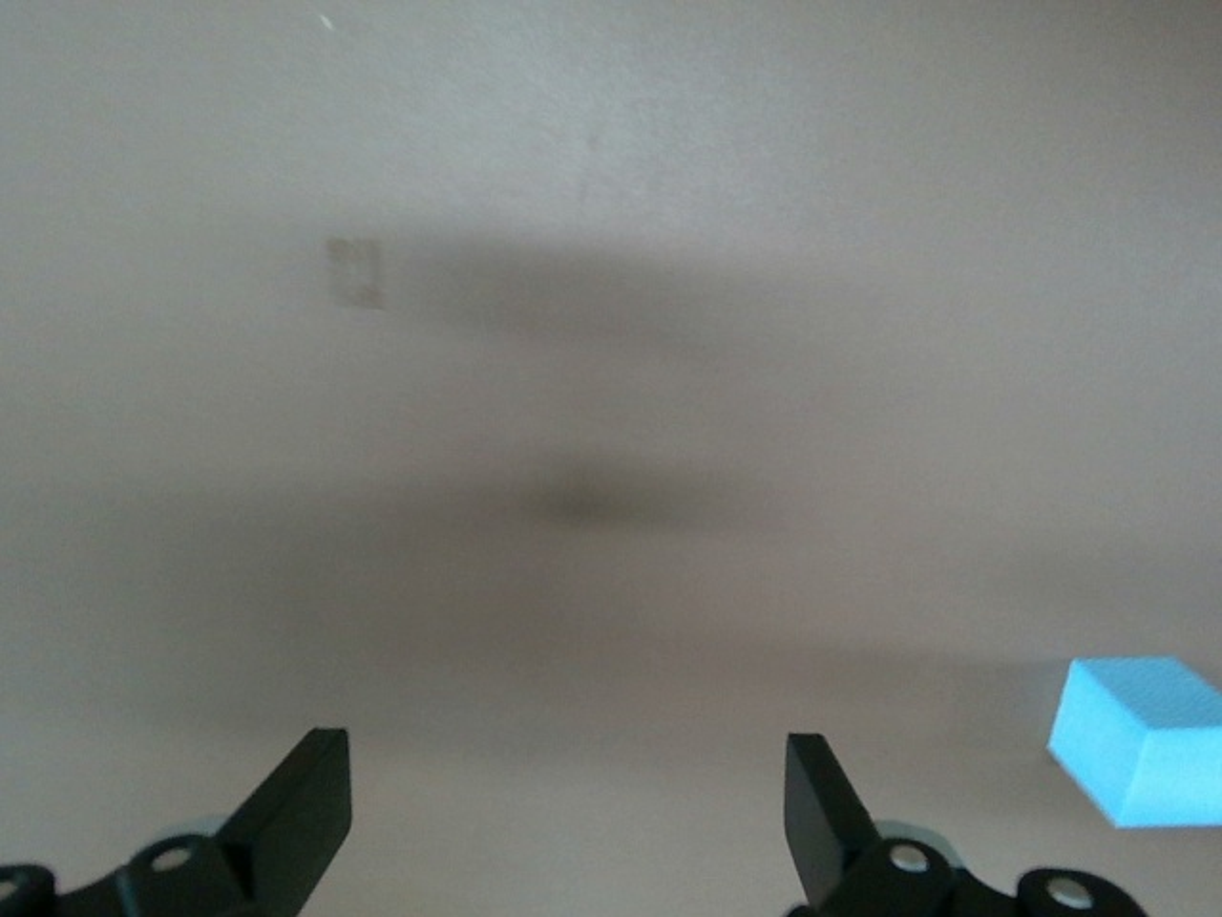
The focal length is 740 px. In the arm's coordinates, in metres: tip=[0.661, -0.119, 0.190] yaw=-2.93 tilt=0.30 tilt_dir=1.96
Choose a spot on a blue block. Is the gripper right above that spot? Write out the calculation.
Blue block: pixel (1138, 721)
Where the gripper would land: (570, 443)
Offset right in the image ≈ 0.275 m
Offset up in the image ≈ -0.137 m
Image right, in the arm's axes = (cos(yaw), sin(yaw)) = (cos(-2.93), sin(-2.93)) = (-0.978, -0.210)
Image up, in the arm's axes = (-sin(yaw), cos(yaw)) = (0.210, -0.978)
Move = offset right * image right + offset up * image up = 0.275 * (-0.978, -0.210) + (-0.137) * (0.210, -0.978) = (-0.298, 0.076) m
Goal = tip + move = (0.661, -0.119) + (-0.298, 0.076) = (0.363, -0.043) m
Length of the move = sqrt((-0.298)^2 + 0.076^2) = 0.308 m
Lined up (within 0.02 m)? 0.308 >= 0.02, so no
